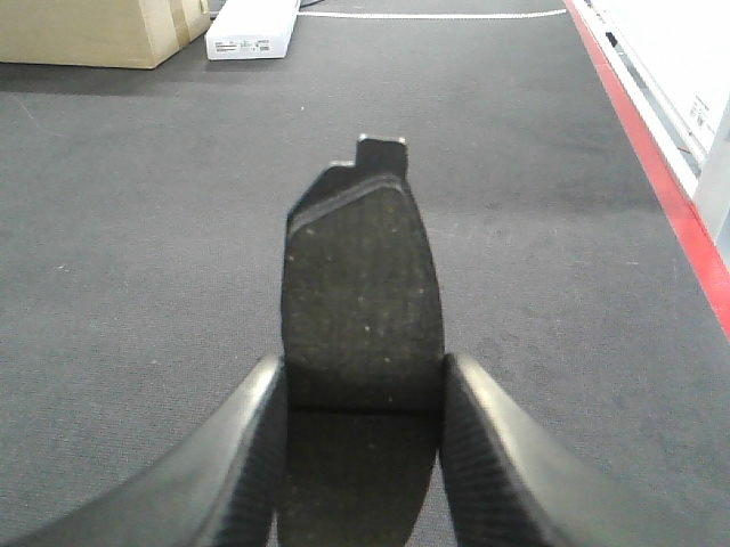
**From the camera's point of view, which is nearer: the surface at column 512, row 484 or the surface at column 153, row 294?**
the surface at column 512, row 484

**In three-dimensional space, how far apart are the surface at column 144, row 174 and the surface at column 153, row 294? In cm, please. No need to be exact. Say it as you would aloud.**
twenty-four centimetres

**How far away does the surface at column 144, row 174 sit from the point where this was shot? In cm, please. No need to be exact. Say it as you would aloud.**
seventy centimetres

**Please report the distance between the lens and the surface at column 460, row 256. In cm, please. No need to be exact. Say it as you would aloud.**
fifty-five centimetres

**Tell me if the surface at column 110, row 101 is farther away than the surface at column 704, row 452. True or false?**
true

